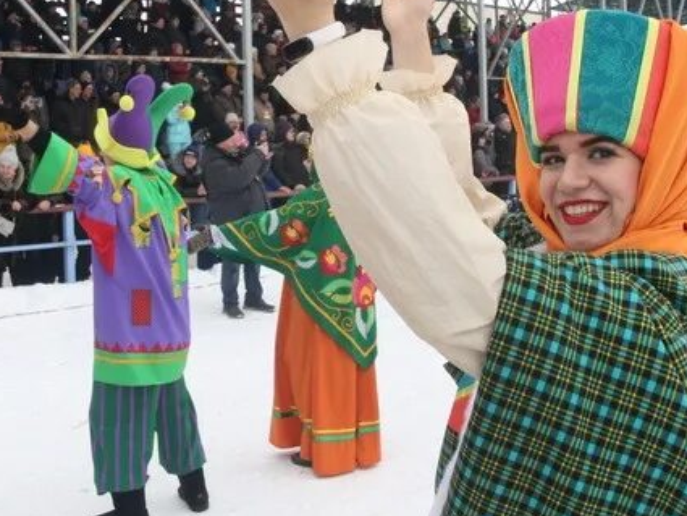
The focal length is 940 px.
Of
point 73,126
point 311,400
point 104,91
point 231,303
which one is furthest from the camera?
point 104,91

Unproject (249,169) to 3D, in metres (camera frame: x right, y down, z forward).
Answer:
(-0.72, -0.68, 7.12)

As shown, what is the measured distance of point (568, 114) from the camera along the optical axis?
1.19 meters

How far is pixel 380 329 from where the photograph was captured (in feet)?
23.7

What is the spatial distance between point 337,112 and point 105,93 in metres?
10.4

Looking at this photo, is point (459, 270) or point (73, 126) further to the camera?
point (73, 126)

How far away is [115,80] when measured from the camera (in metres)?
11.1

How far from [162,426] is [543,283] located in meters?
2.97

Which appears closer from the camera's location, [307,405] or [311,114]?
[311,114]

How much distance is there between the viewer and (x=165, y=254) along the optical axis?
379 cm

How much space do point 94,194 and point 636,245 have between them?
2.74 metres

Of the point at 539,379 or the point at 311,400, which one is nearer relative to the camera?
the point at 539,379

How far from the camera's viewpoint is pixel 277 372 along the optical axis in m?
4.49

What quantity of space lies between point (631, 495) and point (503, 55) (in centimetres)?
1564

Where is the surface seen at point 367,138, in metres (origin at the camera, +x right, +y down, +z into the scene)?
(0.02, -0.13, 1.01)

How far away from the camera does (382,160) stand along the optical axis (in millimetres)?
1001

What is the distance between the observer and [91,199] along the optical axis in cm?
358

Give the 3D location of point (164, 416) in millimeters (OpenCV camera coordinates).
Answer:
(-723, 626, 3775)

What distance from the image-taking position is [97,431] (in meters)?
3.62

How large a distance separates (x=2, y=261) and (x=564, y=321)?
799 centimetres

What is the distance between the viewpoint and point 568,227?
1275mm

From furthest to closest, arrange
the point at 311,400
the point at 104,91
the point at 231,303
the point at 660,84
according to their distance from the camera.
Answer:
the point at 104,91
the point at 231,303
the point at 311,400
the point at 660,84

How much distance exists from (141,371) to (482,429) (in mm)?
2729
